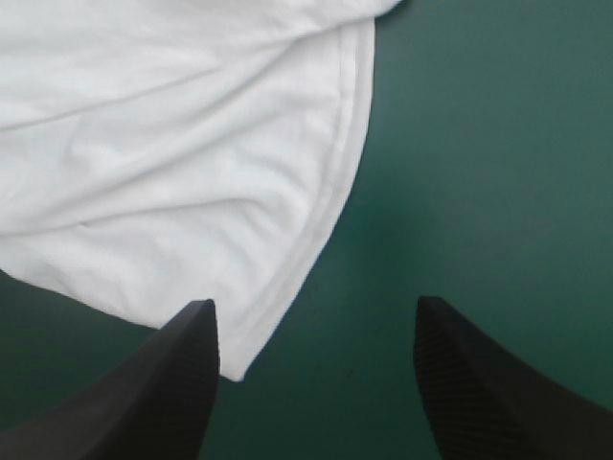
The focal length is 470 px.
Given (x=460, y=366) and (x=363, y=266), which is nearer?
(x=460, y=366)

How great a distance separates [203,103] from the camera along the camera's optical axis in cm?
27.2

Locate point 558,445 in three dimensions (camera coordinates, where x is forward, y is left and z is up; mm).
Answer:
(60, -32, -30)

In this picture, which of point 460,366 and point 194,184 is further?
point 194,184

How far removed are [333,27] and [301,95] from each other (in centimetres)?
4.1

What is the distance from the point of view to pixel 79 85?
0.916 feet

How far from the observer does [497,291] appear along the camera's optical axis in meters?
0.265

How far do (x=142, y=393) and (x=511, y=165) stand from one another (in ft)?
0.769

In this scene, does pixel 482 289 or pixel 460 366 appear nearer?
pixel 460 366

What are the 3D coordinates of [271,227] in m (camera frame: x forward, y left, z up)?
(0.274, 0.020, -0.011)

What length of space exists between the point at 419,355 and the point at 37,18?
0.945 ft

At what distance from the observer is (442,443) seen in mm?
102

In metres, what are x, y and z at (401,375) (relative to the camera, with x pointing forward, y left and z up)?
(0.275, -0.056, -0.097)

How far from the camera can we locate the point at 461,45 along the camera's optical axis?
0.845 ft

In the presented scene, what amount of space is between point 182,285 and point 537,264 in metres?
0.202

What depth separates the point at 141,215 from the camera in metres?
0.282

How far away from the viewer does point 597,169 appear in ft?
0.834

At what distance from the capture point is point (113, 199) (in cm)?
28.1

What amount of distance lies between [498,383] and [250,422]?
0.788 ft

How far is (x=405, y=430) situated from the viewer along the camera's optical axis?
0.277 meters

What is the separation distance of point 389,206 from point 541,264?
0.088 meters
